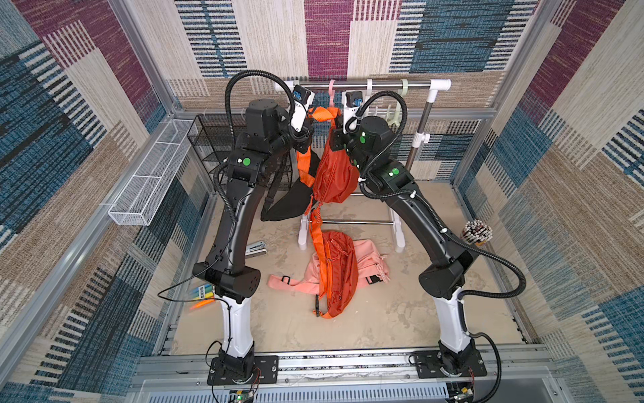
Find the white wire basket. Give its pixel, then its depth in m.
(176, 140), 0.907 m
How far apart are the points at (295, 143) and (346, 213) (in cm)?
57.1
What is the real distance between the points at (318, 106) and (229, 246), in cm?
39.8
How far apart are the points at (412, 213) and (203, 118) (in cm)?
83.0
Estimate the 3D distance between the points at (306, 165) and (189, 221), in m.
0.629
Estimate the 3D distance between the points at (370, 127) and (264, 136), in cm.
21.2
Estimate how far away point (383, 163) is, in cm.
57.2
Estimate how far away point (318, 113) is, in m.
0.632
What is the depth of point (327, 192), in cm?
80.7
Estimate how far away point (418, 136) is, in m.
0.794
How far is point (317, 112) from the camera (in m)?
0.633
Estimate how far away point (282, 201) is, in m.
0.954
